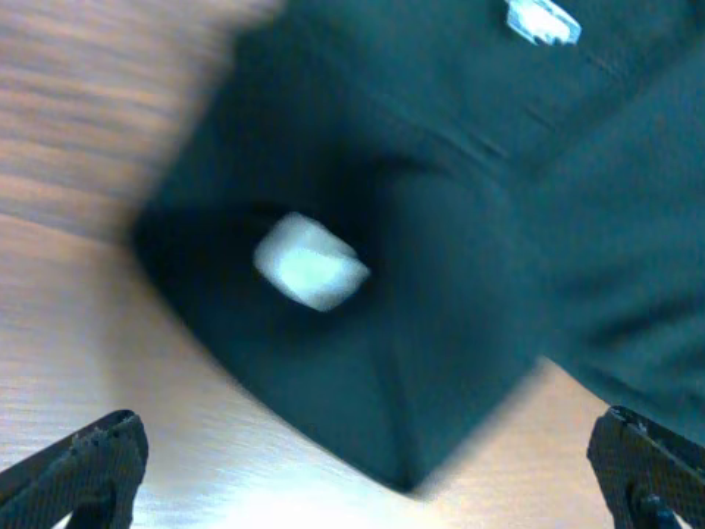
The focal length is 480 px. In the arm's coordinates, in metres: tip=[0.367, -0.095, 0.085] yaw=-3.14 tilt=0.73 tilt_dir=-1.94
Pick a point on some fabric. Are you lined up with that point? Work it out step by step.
Fabric: pixel (575, 193)
Going straight down, the gripper lands at: (290, 403)
Error right in the image ≈ 0.141 m
Error up in the image ≈ 0.103 m
Image right, in the arm's axes = (cos(yaw), sin(yaw)) = (cos(-3.14), sin(-3.14)) = (-1.000, -0.002)
Image up, in the arm's axes = (-sin(yaw), cos(yaw)) = (0.002, -1.000)
Move = error right × image right + error up × image up = 0.141 × (-1.000, -0.002) + 0.103 × (0.002, -1.000) = (-0.141, -0.103) m
New position = tip + move = (0.367, -0.095) + (-0.141, -0.103) = (0.226, -0.198) m
Length of the move = √((-0.141)² + (-0.103)²) = 0.175 m
Lined up (within 0.02 m)? 0.175 ≥ 0.02, so no
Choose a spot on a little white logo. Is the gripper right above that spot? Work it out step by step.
Little white logo: pixel (541, 22)
Going straight down, the gripper lands at: (290, 403)
Error right in the image ≈ 0.119 m
Error up in the image ≈ 0.190 m
Image right, in the arm's axes = (cos(yaw), sin(yaw)) = (cos(-3.14), sin(-3.14)) = (-1.000, -0.002)
Image up, in the arm's axes = (-sin(yaw), cos(yaw)) = (0.002, -1.000)
Move = error right × image right + error up × image up = 0.119 × (-1.000, -0.002) + 0.190 × (0.002, -1.000) = (-0.119, -0.190) m
New position = tip + move = (0.367, -0.095) + (-0.119, -0.190) = (0.248, -0.285) m
Length of the move = √((-0.119)² + (-0.190)²) = 0.224 m
Lined up (within 0.02 m)? 0.224 ≥ 0.02, so no
